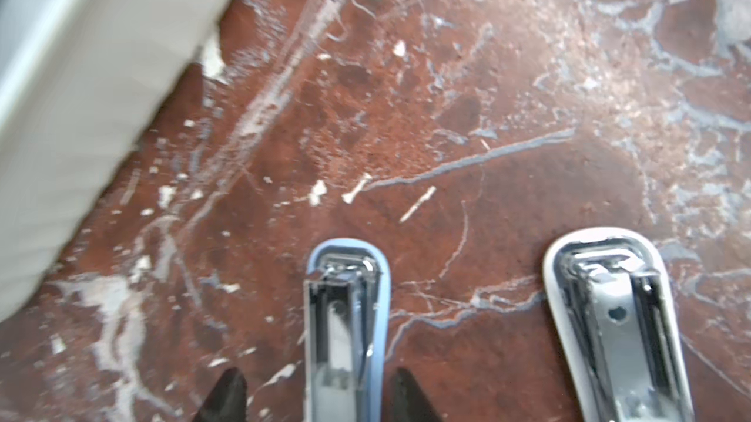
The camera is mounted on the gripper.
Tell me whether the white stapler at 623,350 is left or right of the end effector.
Right.
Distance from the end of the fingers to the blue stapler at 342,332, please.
The gap is 2.9 cm.
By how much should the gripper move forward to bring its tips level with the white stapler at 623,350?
Roughly 0.7 cm ahead of the tips.
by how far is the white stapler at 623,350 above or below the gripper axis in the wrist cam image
Offset is 0.3 cm up.
